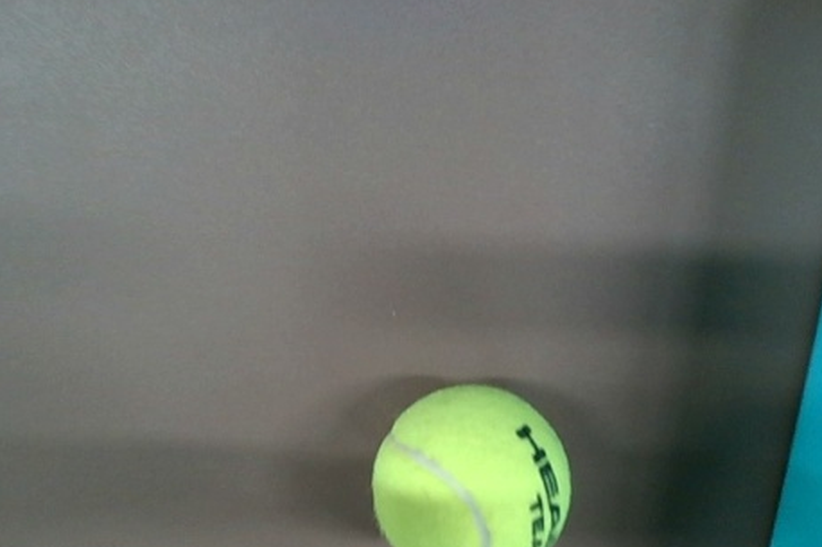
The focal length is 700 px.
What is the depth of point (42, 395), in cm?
24.0
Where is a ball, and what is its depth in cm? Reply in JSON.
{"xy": [471, 468], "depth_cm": 19.5}
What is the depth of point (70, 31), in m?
0.211
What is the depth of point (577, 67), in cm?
23.2
